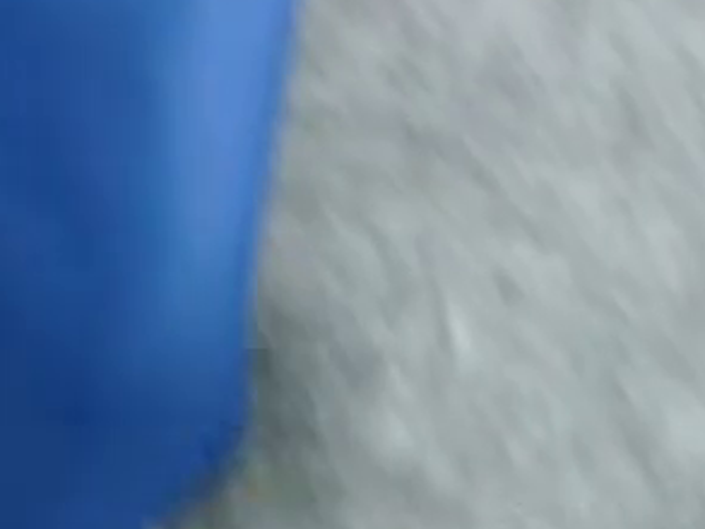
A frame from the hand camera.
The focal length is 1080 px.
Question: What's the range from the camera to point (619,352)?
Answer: ~20.1 cm

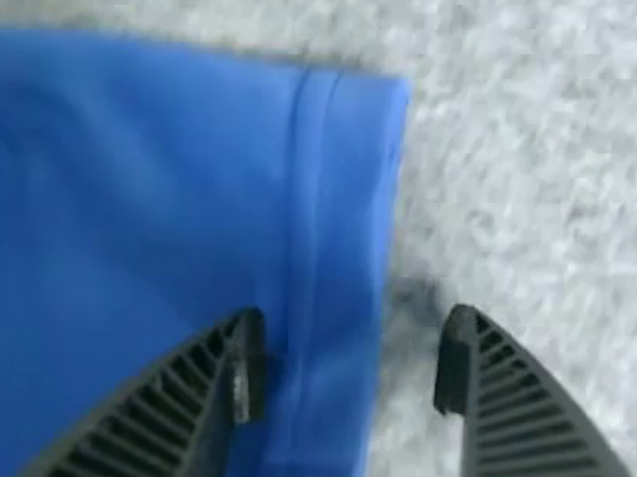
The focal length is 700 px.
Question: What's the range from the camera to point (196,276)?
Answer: ~13.1 cm

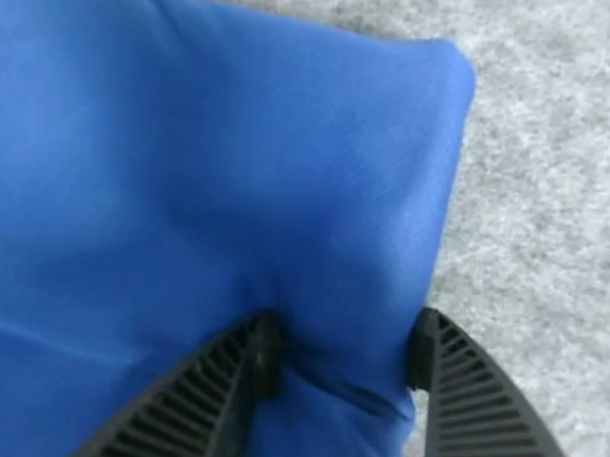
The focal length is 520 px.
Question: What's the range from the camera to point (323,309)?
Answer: ~11.8 cm

